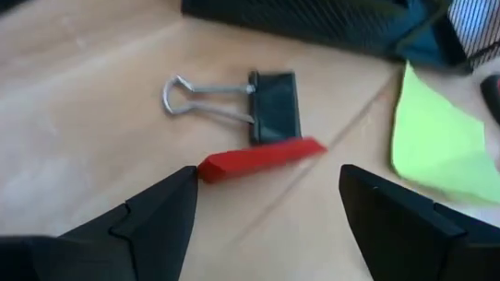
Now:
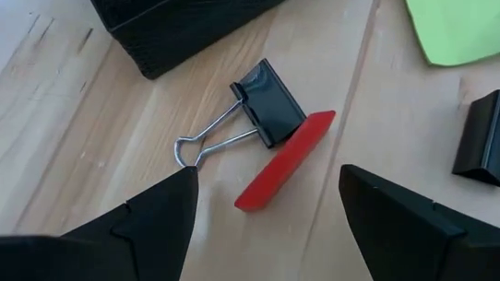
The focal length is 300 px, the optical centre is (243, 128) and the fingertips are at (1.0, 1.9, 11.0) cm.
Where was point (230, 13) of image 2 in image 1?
[286, 17]
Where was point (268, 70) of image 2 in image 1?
[291, 84]
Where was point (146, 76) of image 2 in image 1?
[183, 5]
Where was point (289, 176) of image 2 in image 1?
[253, 173]
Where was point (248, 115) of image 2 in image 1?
[251, 105]
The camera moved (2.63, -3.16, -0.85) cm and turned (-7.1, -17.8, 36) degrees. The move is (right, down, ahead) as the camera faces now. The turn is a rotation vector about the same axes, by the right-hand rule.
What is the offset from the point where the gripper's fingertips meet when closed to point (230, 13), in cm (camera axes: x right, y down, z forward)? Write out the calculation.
Match in image 1: (286, 17)
Lens distortion: small
Without the rotation = (286, 17) rotated by (7.1, 17.8, -36) degrees = (289, -68)
Shift in y = -68 − 13 = -81 px
Pixels from centre = -68 − 128 = -196 px
Depth = (focal length × move down − pixels from centre × move ahead) / shift = (300 × (-3.16) − (-196) × (-0.85)) / (-81) = (-948 − 166.6) / (-81) = -1114.6 / (-81) = 13.8 cm
Right of the camera = (x − centre x) × depth / focal length = (230 − 243) × 13.8 / 300 = -0.6 cm
Down from the camera = (y − centre y) × depth / focal length = (13 − 128) × 13.8 / 300 = -5.3 cm
From the fingertips = (right, down, depth) − fingertips = (-0.6, -5.3, 13.8) − (1.0, 1.9, 11.0) = (-1.6, -7.2, 2.8) cm
Between the fingers? no
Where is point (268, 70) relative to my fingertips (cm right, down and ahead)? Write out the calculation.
Match in image 1: (291, 84)
Lens distortion: small
Without the rotation = (291, 84) rotated by (7.1, 17.8, -36) degrees = (338, -11)
Shift in y = -11 − 70 = -81 px
Pixels from centre = -11 − 128 = -139 px
Depth = (focal length × move down − pixels from centre × move ahead) / shift = (300 × (-3.16) − (-139) × (-0.85)) / (-81) = (-948 − 118.15) / (-81) = -1066.15 / (-81) = 13.2 cm
Right of the camera = (x − centre x) × depth / focal length = (268 − 243) × 13.2 / 300 = 1.1 cm
Down from the camera = (y − centre y) × depth / focal length = (70 − 128) × 13.2 / 300 = -2.6 cm
From the fingertips = (right, down, depth) − fingertips = (1.1, -2.6, 13.2) − (1.0, 1.9, 11.0) = (0.1, -4.5, 2.2) cm
Between the fingers? no
